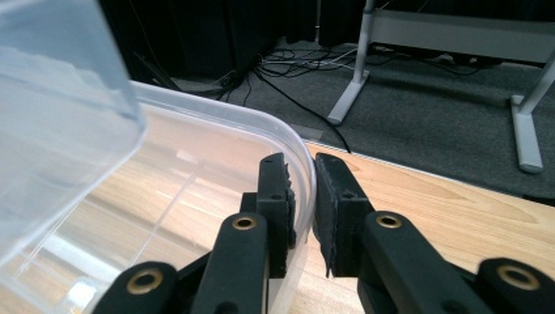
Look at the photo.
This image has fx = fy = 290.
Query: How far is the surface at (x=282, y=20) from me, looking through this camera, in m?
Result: Roughly 1.880 metres
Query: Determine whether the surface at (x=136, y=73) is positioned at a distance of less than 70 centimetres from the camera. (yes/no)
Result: No
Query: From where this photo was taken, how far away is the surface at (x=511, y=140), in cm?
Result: Roughly 121.1 centimetres
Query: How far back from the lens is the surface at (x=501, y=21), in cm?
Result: Roughly 114.9 centimetres
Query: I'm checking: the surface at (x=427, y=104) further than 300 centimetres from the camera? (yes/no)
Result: No
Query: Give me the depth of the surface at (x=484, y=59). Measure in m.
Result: Roughly 1.564 metres
